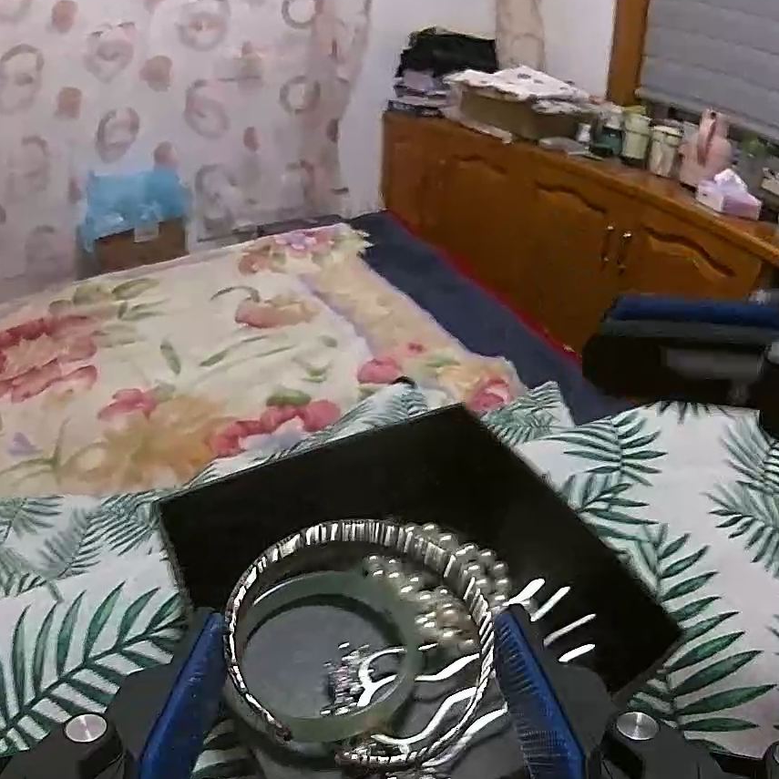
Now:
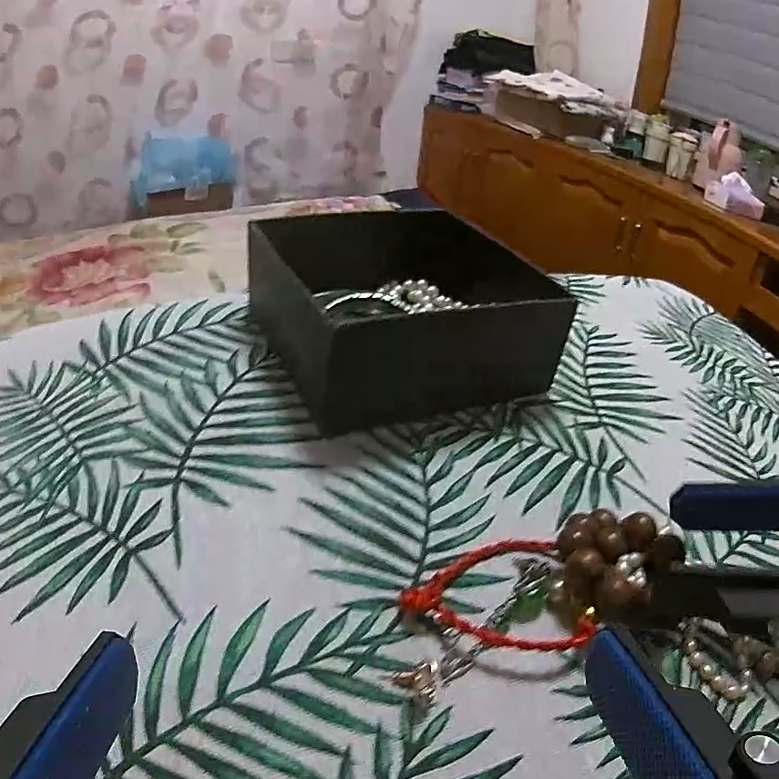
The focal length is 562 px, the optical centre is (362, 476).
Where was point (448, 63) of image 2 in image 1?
[405, 65]
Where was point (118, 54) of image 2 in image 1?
[51, 88]
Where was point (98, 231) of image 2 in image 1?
[40, 297]
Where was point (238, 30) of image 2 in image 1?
[176, 50]
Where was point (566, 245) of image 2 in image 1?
[548, 257]
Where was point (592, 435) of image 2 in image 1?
hidden
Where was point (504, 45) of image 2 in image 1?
[463, 41]
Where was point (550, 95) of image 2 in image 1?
[520, 95]
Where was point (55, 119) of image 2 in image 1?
out of view
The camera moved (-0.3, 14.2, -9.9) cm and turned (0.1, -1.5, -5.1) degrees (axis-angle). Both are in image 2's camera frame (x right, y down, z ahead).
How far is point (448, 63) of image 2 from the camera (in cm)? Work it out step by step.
Match in image 1: (405, 65)
Lens distortion: too large to triangulate
Depth by eye ≈ 178.5 cm
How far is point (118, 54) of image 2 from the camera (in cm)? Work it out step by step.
Match in image 1: (51, 88)
Lens distortion: too large to triangulate
Depth by eye ≈ 135.9 cm
